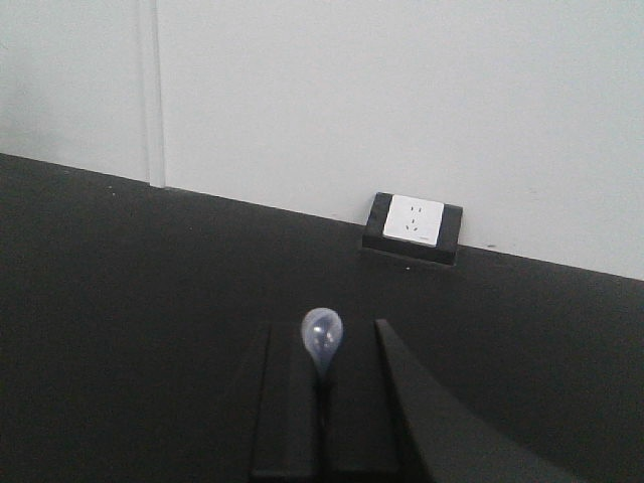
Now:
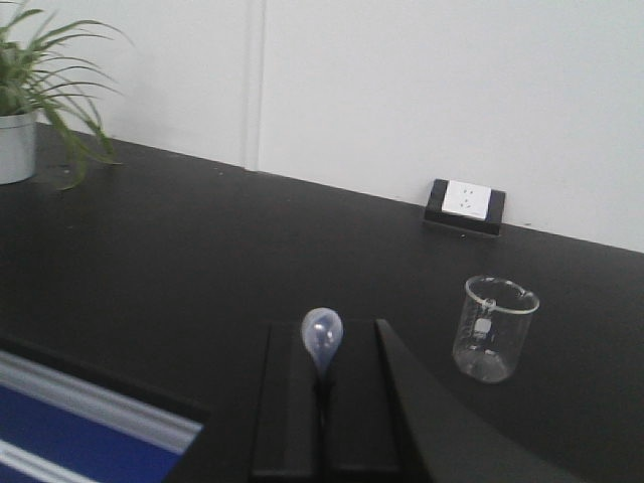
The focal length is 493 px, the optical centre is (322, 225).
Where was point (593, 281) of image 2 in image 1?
[571, 329]
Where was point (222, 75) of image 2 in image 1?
[111, 70]
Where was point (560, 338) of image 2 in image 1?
[525, 440]
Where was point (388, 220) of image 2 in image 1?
[315, 250]
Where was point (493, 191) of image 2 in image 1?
[446, 208]
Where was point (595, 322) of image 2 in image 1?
[574, 403]
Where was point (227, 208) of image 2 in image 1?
[99, 245]
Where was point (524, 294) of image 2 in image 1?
hidden
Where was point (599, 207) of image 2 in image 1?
[577, 224]
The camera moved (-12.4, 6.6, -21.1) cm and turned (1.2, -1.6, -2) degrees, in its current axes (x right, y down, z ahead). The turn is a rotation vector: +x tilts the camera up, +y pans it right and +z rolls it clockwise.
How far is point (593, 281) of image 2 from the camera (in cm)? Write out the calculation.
Same point in image 1: (571, 329)
Lens distortion: small
Corrected for the turn = (571, 329) rotated by (-1.2, 1.6, 2) degrees = (586, 351)
Disparity in y = 351 - 281 = 70 px
Pixels from centre = 351 - 225 = 126 px
Depth = (focal length * move down - pixels from centre * move ahead) / disparity = (493 * 6.6 - 126 * (-21.1)) / 70 = (3253.8 - (-2658.6)) / 70 = 5912.4 / 70 = 84.5 cm
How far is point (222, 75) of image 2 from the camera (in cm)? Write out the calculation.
Same point in image 1: (111, 70)
Lens distortion: small
Corrected for the turn = (111, 70) rotated by (-1.2, 1.6, 2) degrees = (134, 76)
Disparity in x = 134 - 222 = -88 px
Pixels from centre = 134 - 322 = -188 px
Depth = (focal length * move right - pixels from centre * move ahead) / disparity = (493 * (-12.4) - (-188) * (-21.1)) / (-88) = (-6113.2 - 3966.8) / (-88) = -10080 / (-88) = 114.5 cm
